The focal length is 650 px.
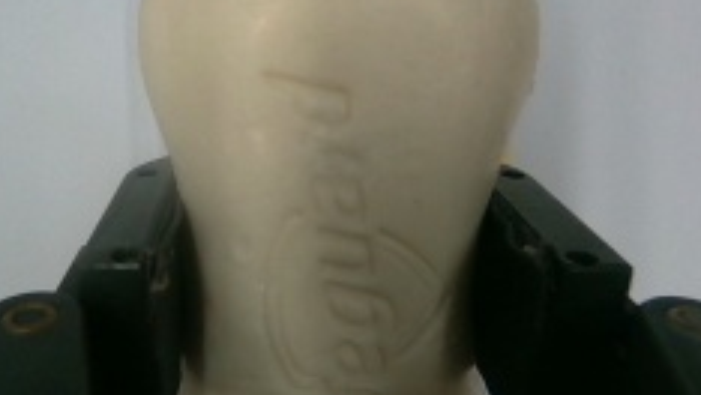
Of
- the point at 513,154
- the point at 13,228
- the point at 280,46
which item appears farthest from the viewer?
the point at 513,154

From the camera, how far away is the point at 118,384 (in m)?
0.066

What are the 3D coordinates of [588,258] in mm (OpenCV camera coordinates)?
(25, 7, 75)

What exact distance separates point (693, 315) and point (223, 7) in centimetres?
5.8

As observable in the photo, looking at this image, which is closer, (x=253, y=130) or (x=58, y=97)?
(x=253, y=130)

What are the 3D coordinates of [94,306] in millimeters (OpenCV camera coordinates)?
(-26, 11, 64)

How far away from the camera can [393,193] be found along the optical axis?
6.6 centimetres

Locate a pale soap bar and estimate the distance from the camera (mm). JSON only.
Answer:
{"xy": [343, 76], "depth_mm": 62}

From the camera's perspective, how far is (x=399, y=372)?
0.237 ft

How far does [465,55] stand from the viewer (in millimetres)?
64

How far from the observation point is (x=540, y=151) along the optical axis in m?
0.235

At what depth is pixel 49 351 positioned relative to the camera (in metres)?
0.056

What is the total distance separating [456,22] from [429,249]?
2.3 centimetres

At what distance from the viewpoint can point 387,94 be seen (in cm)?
6.3

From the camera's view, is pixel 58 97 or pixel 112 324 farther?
pixel 58 97

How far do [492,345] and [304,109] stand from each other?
3.8 cm

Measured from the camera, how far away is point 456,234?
0.073 m
